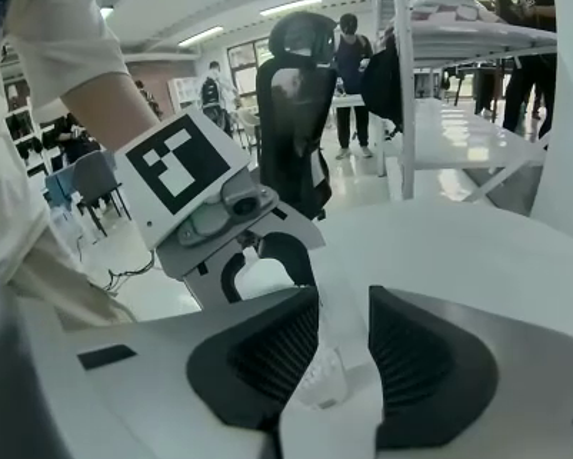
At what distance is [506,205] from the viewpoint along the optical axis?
29.72 inches

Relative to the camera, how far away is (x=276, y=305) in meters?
0.094

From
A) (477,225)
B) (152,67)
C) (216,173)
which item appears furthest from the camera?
(152,67)

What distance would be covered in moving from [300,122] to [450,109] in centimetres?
126.2

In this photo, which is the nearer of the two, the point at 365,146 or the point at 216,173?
the point at 216,173

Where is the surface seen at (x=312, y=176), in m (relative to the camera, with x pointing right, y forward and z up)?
(0.105, 0.898, 0.223)

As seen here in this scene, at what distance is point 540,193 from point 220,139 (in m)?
0.831

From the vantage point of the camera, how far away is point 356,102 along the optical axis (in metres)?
1.549

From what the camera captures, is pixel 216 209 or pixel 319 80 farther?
pixel 319 80

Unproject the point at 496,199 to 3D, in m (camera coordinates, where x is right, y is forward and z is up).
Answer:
(1.156, 0.843, 0.110)

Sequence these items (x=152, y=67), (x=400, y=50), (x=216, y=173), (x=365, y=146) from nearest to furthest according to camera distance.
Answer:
(x=216, y=173) < (x=400, y=50) < (x=365, y=146) < (x=152, y=67)

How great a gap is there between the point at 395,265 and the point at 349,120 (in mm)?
2580

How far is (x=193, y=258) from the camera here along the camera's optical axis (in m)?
0.160

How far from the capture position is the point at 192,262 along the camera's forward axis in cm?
15.9

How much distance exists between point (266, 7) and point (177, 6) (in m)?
1.638

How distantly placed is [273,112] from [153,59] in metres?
5.252

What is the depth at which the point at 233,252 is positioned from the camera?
0.168 m

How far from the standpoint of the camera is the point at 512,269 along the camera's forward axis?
179mm

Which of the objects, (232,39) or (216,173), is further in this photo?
(232,39)

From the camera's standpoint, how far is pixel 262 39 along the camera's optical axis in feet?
11.924

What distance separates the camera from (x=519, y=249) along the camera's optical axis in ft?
0.618

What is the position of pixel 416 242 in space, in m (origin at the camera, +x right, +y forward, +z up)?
(0.177, 0.267, -0.024)

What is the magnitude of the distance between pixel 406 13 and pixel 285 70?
1.270 feet
